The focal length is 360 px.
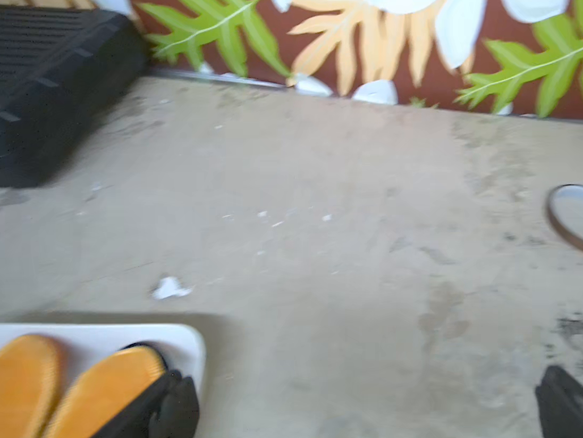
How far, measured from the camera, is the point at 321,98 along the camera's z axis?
1.776ft

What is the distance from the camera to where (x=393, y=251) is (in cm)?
36.6

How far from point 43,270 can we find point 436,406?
0.370 m

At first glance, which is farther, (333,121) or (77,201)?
(333,121)

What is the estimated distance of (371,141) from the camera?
1.555 ft

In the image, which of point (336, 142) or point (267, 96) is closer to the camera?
point (336, 142)

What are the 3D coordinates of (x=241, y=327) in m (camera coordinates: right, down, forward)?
(-0.039, 0.086, 0.335)

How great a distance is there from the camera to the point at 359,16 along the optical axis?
468 mm

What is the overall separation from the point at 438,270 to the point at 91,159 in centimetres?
42.4

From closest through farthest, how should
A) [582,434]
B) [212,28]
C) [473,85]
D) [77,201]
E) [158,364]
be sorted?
[582,434], [158,364], [77,201], [473,85], [212,28]

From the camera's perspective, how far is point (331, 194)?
0.421 m

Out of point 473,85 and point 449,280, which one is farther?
point 473,85

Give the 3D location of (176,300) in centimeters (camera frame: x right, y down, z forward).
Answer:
(-9.9, 6.7, 35.7)

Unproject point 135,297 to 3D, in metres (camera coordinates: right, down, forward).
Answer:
(-0.135, 0.064, 0.362)

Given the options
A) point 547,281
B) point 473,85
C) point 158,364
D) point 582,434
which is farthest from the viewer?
point 473,85

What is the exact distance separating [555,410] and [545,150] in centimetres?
48.7

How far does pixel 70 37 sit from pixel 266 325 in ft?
1.384

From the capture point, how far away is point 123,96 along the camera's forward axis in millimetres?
564

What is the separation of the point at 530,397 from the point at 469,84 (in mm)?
404

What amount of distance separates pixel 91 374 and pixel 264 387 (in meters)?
0.119

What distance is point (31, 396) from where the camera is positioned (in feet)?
0.930

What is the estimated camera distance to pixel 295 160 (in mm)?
459

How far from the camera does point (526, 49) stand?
1.452ft
